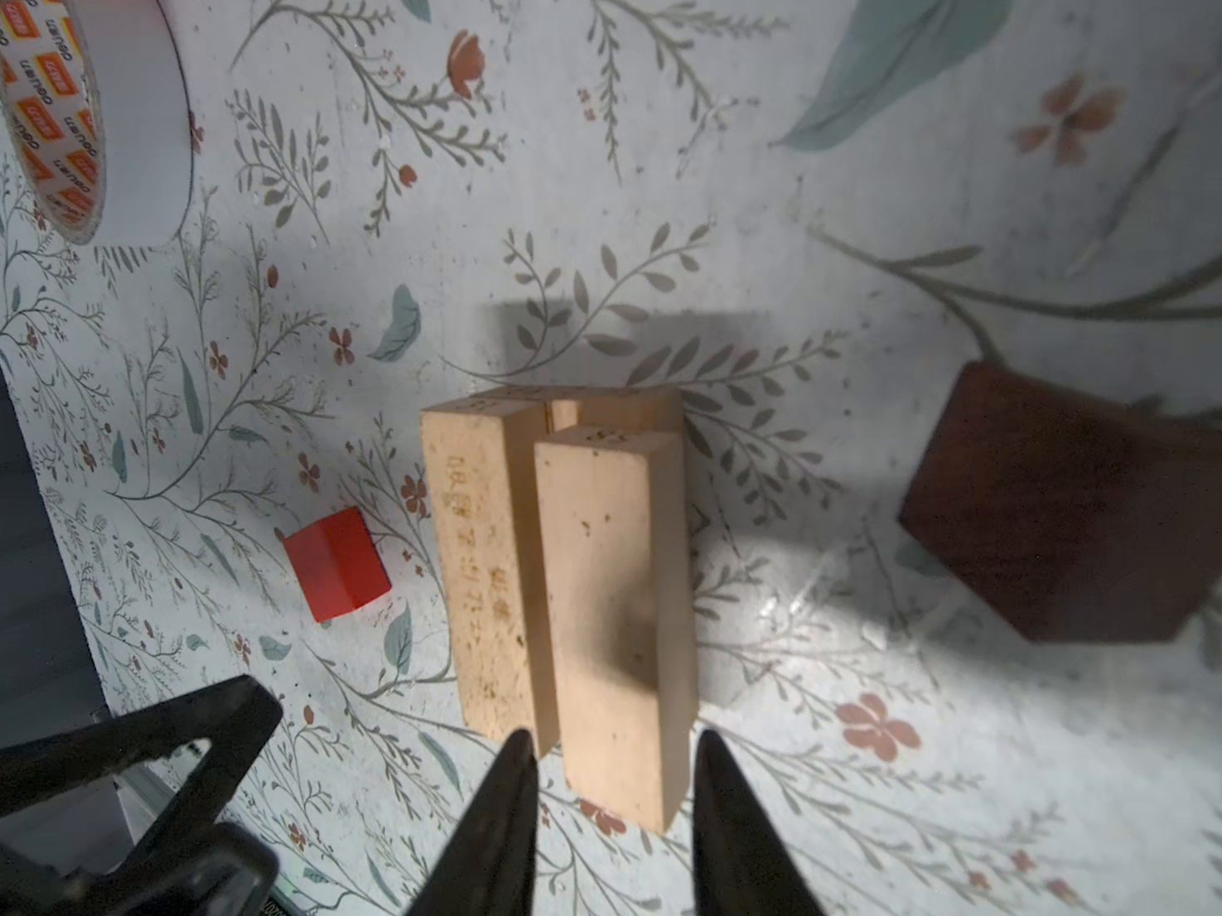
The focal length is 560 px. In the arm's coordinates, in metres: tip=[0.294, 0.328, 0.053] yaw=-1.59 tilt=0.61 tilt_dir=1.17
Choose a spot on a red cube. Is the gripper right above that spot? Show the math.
Red cube: at (342, 576)
Spot straight below the gripper: (649, 712)
Offset right in the picture: about -0.121 m
Offset up in the picture: about -0.011 m (as if seen from straight overhead; perspective puts the point's pixel above the landing spot)
Picture right, in the arm's axes = (cos(yaw), sin(yaw)) = (cos(-1.59), sin(-1.59)) = (-0.019, -1.000)
Picture up, in the arm's axes = (-sin(yaw), cos(yaw)) = (1.000, -0.019)
Move = offset right * picture right + offset up * picture up = -0.121 * (-0.019, -1.000) + (-0.011) * (1.000, -0.019) = (-0.009, 0.121) m
Target = tip + move = (0.294, 0.328) + (-0.009, 0.121) = (0.285, 0.449) m
Length of the move = sqrt((-0.009)^2 + 0.121^2) = 0.121 m
Lined up (within 0.02 m)? 0.121 >= 0.02, so no
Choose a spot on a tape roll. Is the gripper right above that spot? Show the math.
Tape roll: at (83, 45)
Spot straight below the gripper: (649, 712)
Offset right in the picture: about -0.194 m
Offset up in the picture: about 0.139 m
Picture right, in the arm's axes = (cos(yaw), sin(yaw)) = (cos(-1.59), sin(-1.59)) = (-0.019, -1.000)
Picture up, in the arm's axes = (-sin(yaw), cos(yaw)) = (1.000, -0.019)
Move = offset right * picture right + offset up * picture up = -0.194 * (-0.019, -1.000) + 0.139 * (1.000, -0.019) = (0.143, 0.191) m
Target = tip + move = (0.294, 0.328) + (0.143, 0.191) = (0.437, 0.519) m
Length of the move = sqrt(0.143^2 + 0.191^2) = 0.239 m
Lined up (within 0.02 m)? 0.239 >= 0.02, so no
